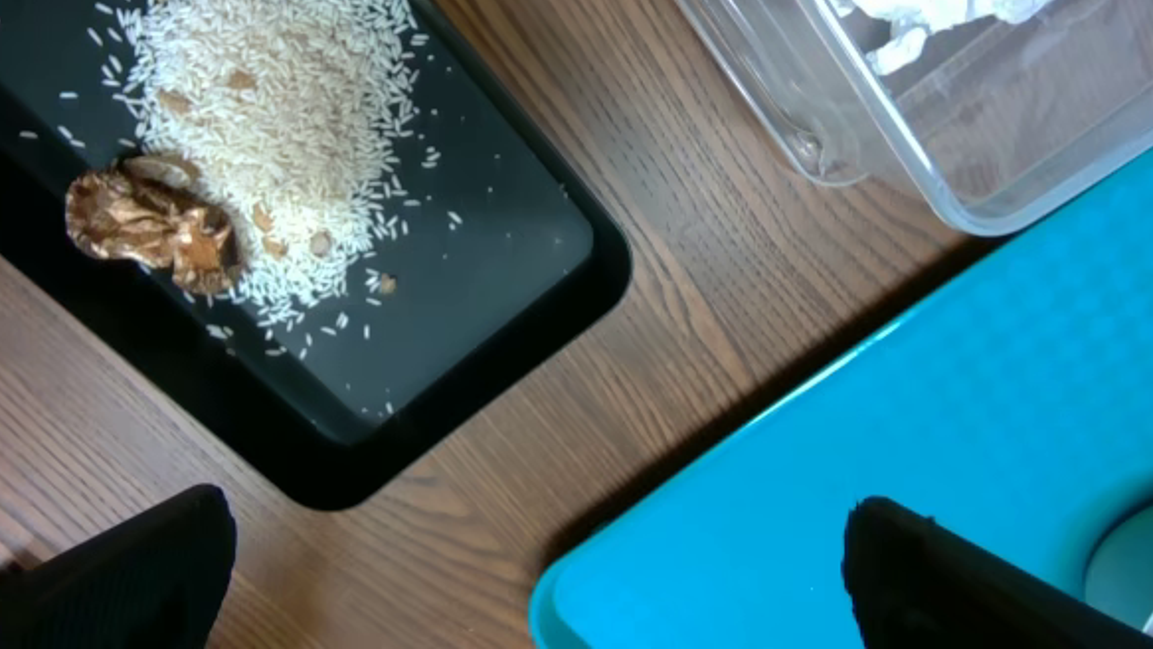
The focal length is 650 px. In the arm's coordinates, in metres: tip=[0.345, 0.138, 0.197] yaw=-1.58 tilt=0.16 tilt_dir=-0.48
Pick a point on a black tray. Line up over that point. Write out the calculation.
Black tray: pixel (511, 281)
Where the gripper would land: (509, 230)
Offset right in the image ≈ 0.001 m
Offset up in the image ≈ -0.024 m
Image right, in the arm's axes = (cos(yaw), sin(yaw)) = (cos(-1.58), sin(-1.58)) = (-0.009, -1.000)
Image up, in the arm's axes = (-sin(yaw), cos(yaw)) = (1.000, -0.009)
Move = offset right × image right + offset up × image up = 0.001 × (-0.009, -1.000) + (-0.024) × (1.000, -0.009) = (-0.024, -0.001) m
Target = tip + move = (0.345, 0.138) + (-0.024, -0.001) = (0.321, 0.137) m
Length of the move = √((-0.024)² + (-0.001)²) = 0.024 m
Lined up already (within 0.02 m)? 0.024 ≥ 0.02, so no
